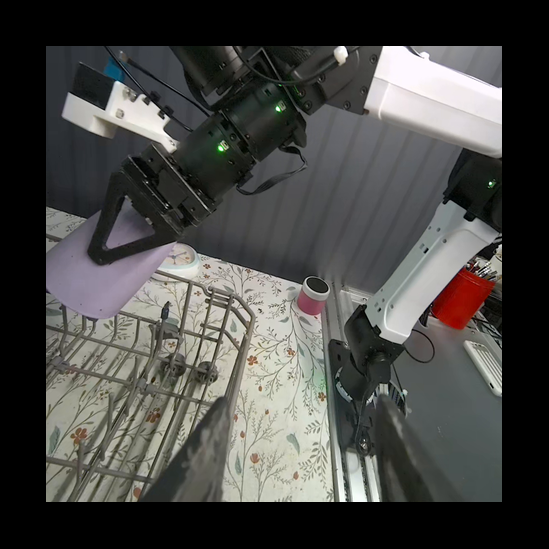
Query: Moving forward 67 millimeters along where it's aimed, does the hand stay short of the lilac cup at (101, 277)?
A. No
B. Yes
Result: B
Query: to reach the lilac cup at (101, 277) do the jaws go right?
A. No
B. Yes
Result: A
